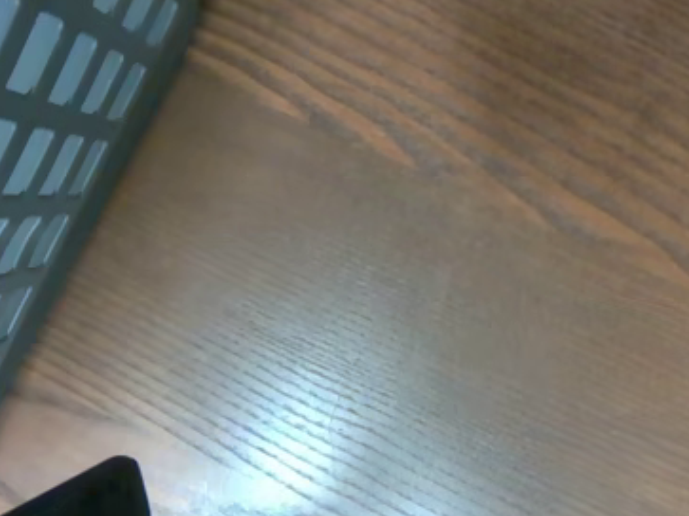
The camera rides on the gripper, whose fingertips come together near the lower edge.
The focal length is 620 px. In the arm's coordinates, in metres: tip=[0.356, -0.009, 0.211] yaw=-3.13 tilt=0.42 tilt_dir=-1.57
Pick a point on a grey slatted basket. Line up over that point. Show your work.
Grey slatted basket: pixel (6, 36)
Where the gripper would land: (428, 328)
Gap right in the image ≈ -0.124 m
Gap up in the image ≈ 0.098 m
Image right, in the arm's axes = (cos(yaw), sin(yaw)) = (cos(-3.13), sin(-3.13)) = (-1.000, -0.012)
Image up, in the arm's axes = (-sin(yaw), cos(yaw)) = (0.012, -1.000)
Move = gap right * image right + gap up * image up = -0.124 * (-1.000, -0.012) + 0.098 * (0.012, -1.000) = (0.125, -0.097) m
New position = tip + move = (0.356, -0.009) + (0.125, -0.097) = (0.481, -0.106) m
Length of the move = sqrt(0.125^2 + (-0.097)^2) = 0.158 m
Lined up already (within 0.02 m)? 0.158 >= 0.02, so no
